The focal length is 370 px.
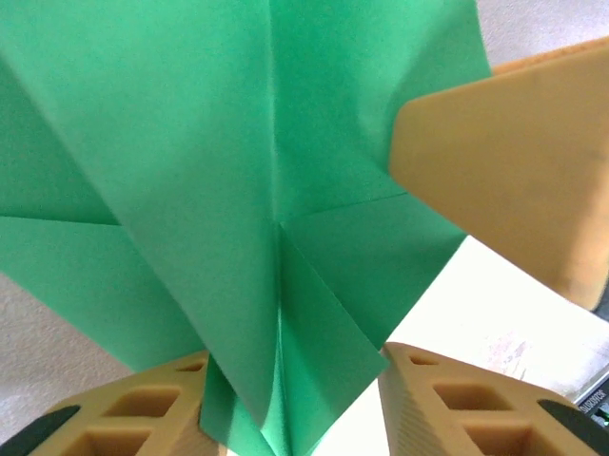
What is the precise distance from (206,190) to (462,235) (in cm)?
5.1

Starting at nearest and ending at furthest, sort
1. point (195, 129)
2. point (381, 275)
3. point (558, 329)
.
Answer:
point (195, 129), point (381, 275), point (558, 329)

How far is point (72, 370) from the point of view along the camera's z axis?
8.5 centimetres

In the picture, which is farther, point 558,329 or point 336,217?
point 558,329

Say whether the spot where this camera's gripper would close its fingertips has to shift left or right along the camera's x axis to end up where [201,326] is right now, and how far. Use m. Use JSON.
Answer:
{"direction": "left", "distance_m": 0.018}

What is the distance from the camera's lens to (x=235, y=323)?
2.84 inches

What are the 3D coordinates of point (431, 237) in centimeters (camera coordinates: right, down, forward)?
(2.7, 0.2, 7.5)

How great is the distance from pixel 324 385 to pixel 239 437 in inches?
0.91

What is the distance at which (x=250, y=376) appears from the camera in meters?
0.080

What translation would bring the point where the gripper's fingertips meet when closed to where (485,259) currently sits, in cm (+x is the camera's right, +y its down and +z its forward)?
(8.3, -1.9, 7.3)

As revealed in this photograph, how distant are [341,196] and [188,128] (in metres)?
0.035

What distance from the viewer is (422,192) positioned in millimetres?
68

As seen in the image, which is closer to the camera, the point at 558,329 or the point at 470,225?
the point at 470,225

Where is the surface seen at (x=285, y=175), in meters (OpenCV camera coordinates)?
(-0.003, -0.011, 0.082)

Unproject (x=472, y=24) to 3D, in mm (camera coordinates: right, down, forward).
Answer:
(30, -35, 64)

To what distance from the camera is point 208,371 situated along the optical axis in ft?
0.251

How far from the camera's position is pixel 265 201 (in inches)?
3.08

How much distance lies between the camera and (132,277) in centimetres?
7.8

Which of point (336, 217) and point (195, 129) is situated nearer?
point (195, 129)

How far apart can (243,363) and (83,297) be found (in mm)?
36

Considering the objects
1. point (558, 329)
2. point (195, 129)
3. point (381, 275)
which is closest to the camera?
point (195, 129)

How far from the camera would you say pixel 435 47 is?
0.066 meters

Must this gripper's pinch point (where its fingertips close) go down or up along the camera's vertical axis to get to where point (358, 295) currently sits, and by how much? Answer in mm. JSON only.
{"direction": "up", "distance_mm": 19}

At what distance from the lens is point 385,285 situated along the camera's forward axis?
0.079 metres

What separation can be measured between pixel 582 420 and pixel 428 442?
0.078ft

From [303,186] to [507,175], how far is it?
0.133 ft

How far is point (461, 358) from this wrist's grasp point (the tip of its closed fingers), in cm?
12.3
